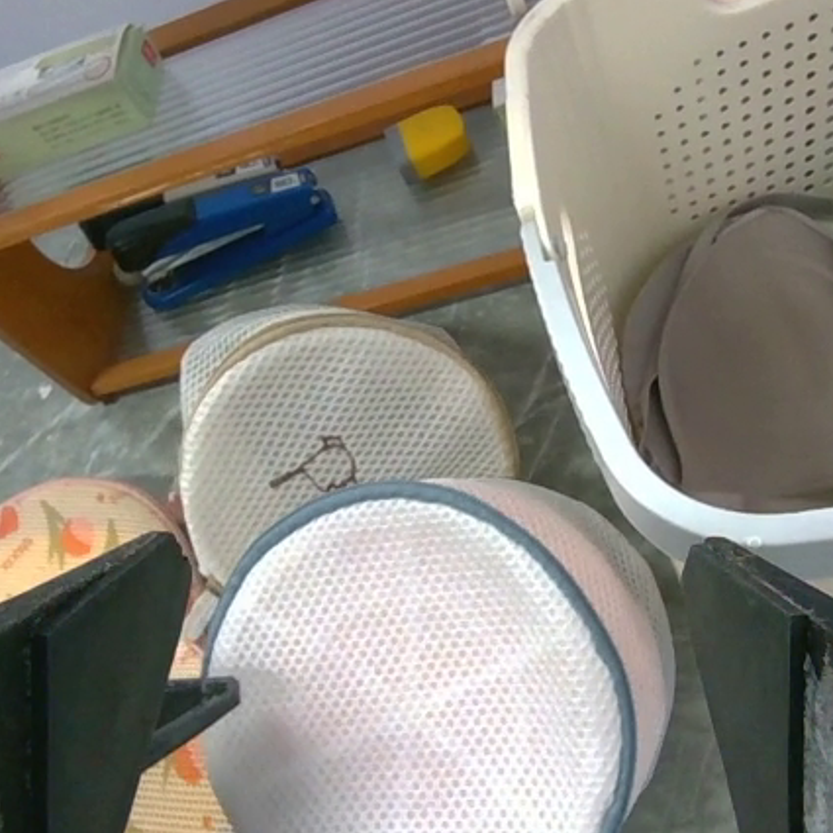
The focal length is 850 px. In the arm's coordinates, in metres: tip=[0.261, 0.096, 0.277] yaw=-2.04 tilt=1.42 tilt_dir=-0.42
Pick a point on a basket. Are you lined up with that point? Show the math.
Basket: at (688, 140)
Spot straight below the gripper: (593, 734)
Gap right in the image: about 0.063 m
Gap up in the image: about 0.274 m
Image right, in the arm's axes = (cos(yaw), sin(yaw)) = (cos(-2.04), sin(-2.04)) = (-0.452, -0.892)
Image up, in the arm's axes = (-sin(yaw), cos(yaw)) = (0.892, -0.452)
Move = gap right * image right + gap up * image up = 0.063 * (-0.452, -0.892) + 0.274 * (0.892, -0.452) = (0.216, -0.180) m
Goal = tip + move = (0.261, 0.096) + (0.216, -0.180) = (0.477, -0.084) m
Distance to move = sqrt(0.216^2 + (-0.180)^2) = 0.281 m
Lined up (within 0.02 m)? 0.281 >= 0.02, so no
